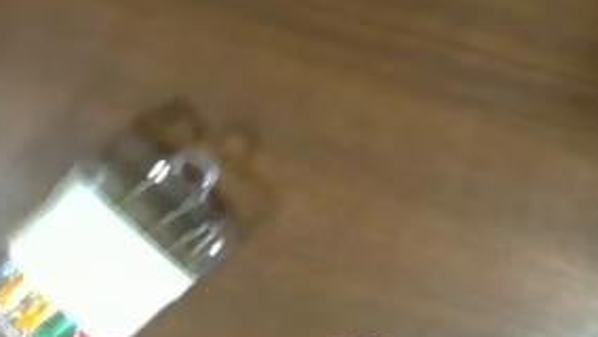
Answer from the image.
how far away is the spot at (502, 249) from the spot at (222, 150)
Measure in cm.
~13.5cm.
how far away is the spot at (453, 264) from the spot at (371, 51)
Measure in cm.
~10.5cm.
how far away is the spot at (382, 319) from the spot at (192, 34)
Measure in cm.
~15.7cm.
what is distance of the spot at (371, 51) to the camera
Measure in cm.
~28.8cm.
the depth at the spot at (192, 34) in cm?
~29.5cm.
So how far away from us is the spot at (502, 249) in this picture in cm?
~30.9cm.
